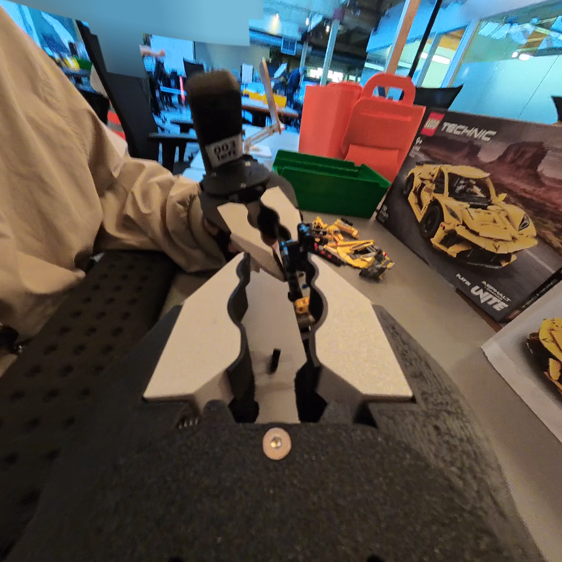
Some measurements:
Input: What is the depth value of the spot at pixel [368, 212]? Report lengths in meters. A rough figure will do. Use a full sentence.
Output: The z-distance from the camera to the spot at pixel [368, 212] is 0.65 meters.
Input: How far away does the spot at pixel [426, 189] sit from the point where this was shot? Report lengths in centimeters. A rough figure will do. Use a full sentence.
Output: The camera sees the spot at pixel [426, 189] at a depth of 51 centimeters.
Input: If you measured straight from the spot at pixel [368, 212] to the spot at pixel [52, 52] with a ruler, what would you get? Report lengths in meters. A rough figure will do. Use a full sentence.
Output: The direct distance between the spot at pixel [368, 212] and the spot at pixel [52, 52] works out to 4.20 meters.
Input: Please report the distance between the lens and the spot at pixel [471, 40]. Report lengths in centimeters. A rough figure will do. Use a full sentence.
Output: In camera coordinates, the spot at pixel [471, 40] has a depth of 411 centimeters.
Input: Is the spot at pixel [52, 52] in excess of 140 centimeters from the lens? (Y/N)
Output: Y
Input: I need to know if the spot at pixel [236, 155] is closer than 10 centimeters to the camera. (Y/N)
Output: N
